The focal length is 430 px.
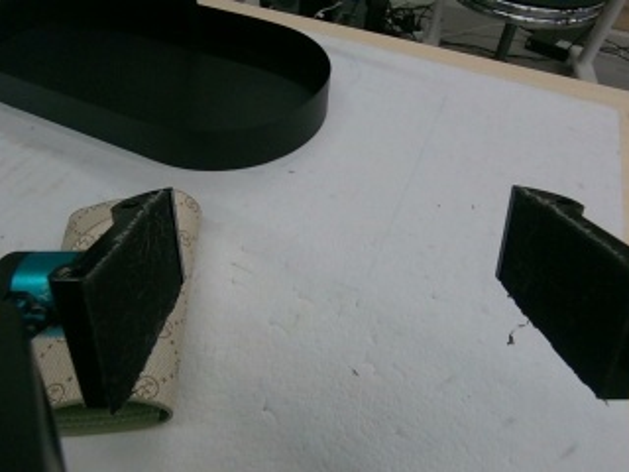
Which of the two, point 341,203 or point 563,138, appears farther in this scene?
point 563,138

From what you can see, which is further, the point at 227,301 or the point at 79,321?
the point at 227,301

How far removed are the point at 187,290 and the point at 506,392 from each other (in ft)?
0.470

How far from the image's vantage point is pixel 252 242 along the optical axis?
8.98 inches

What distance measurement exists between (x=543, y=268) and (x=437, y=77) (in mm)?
298

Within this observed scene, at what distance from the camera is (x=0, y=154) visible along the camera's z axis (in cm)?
26.6

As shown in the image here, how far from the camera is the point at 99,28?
384mm

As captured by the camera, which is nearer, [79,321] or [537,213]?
[79,321]

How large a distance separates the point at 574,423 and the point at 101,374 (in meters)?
0.181

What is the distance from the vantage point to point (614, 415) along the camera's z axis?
0.176 metres

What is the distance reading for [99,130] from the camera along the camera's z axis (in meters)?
0.271

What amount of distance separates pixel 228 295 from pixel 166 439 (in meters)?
0.068

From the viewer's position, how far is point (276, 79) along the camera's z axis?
0.338 metres

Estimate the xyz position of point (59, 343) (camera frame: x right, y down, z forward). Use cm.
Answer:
(-9.5, 4.0, 15.6)

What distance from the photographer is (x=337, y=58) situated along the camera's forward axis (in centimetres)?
36.9

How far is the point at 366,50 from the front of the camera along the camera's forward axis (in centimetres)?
38.2

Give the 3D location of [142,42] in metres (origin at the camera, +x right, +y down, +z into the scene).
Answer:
(-0.151, -0.170, 0.371)

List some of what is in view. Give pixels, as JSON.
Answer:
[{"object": "pouch", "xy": [158, 364]}]
